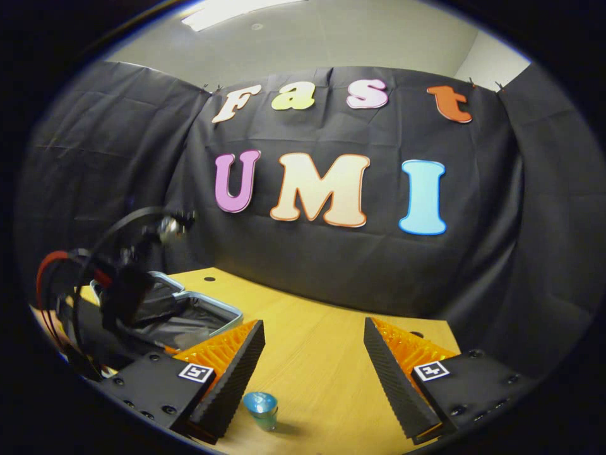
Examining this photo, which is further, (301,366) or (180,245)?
(180,245)

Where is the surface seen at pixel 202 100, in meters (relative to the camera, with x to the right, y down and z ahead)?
(-0.736, -1.034, 1.049)

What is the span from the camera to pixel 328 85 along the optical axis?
78.5 cm

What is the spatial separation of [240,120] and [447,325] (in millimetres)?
1425

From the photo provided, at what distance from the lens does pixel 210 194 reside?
0.93 metres

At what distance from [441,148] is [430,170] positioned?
0.453 feet

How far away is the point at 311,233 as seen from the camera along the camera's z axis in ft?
2.55

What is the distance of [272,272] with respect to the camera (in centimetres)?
82.9

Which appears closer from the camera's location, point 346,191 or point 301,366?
point 301,366

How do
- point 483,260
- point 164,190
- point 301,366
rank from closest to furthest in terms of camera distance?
point 301,366, point 483,260, point 164,190

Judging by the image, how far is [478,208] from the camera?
556mm

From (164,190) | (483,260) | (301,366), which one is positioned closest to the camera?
(301,366)

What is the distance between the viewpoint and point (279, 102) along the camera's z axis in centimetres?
86.0

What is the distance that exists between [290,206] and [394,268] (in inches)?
19.04

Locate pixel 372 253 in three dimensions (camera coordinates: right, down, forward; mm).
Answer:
(251, 105, 700)

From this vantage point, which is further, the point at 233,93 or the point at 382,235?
the point at 233,93

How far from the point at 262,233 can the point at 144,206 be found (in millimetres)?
705

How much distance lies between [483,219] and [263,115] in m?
1.13

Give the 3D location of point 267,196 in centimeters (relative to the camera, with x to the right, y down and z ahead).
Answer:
(-14.7, -14.5, 82.5)

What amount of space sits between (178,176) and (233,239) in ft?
1.98

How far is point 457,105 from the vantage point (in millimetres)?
562

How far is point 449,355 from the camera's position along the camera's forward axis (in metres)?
0.07

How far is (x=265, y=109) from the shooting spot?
880mm
